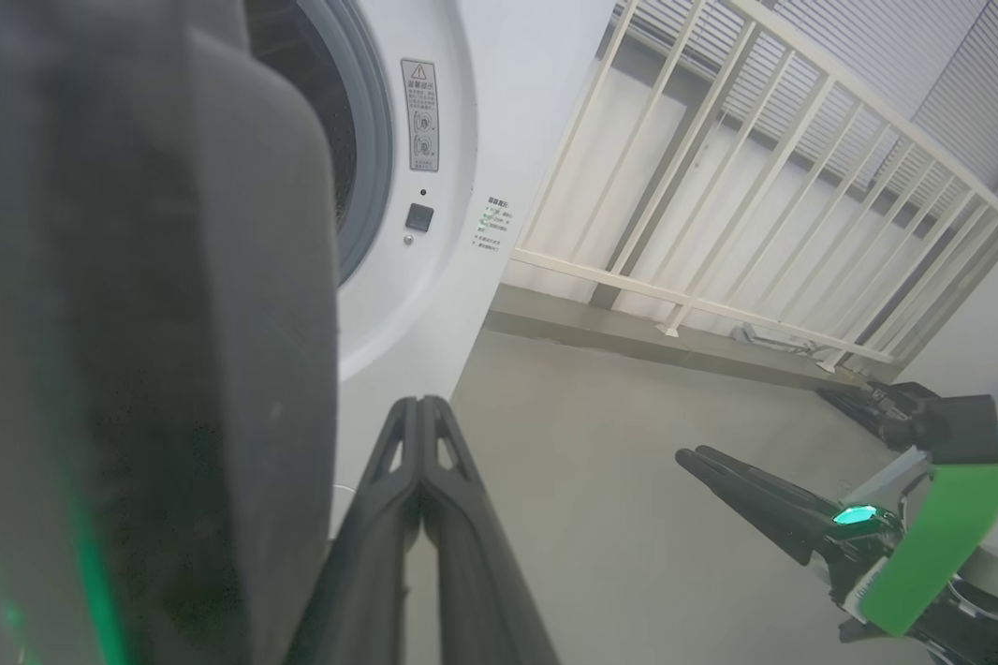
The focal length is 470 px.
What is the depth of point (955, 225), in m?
1.47
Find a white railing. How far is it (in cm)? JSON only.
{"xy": [796, 268], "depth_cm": 143.4}
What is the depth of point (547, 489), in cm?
80.4
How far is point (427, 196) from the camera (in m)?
0.39
